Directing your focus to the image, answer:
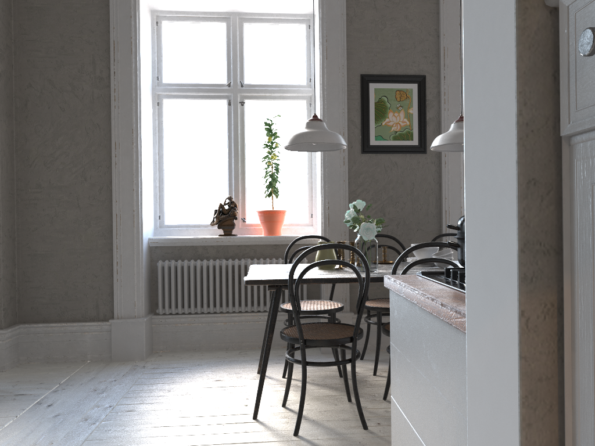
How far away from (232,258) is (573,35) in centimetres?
374

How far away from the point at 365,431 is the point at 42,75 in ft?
11.0

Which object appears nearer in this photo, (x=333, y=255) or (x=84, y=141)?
(x=333, y=255)

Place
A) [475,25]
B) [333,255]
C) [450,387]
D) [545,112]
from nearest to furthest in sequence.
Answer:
[545,112], [475,25], [450,387], [333,255]

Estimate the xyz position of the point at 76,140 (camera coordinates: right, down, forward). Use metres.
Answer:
(-1.80, -0.61, 3.82)

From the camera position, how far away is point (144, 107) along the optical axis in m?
3.97

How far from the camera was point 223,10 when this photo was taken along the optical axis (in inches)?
167

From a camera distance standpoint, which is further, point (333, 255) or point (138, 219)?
point (138, 219)

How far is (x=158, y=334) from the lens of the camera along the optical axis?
407 centimetres

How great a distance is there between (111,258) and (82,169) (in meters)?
0.69

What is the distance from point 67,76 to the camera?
3.81 metres

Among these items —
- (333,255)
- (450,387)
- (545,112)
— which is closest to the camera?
(545,112)

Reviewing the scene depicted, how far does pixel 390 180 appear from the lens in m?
4.04

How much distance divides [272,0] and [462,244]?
3320 mm

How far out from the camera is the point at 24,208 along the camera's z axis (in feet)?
12.4

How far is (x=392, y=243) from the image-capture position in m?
4.04

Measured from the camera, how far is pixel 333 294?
12.2 ft

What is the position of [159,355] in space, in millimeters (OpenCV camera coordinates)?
(-1230, 1019, 3951)

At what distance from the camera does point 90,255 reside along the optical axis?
3831mm

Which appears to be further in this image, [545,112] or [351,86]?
[351,86]

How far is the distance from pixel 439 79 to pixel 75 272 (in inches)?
124

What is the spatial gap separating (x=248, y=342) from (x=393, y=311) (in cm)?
284

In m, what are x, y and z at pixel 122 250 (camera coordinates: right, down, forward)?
(-1.46, 0.21, 3.83)
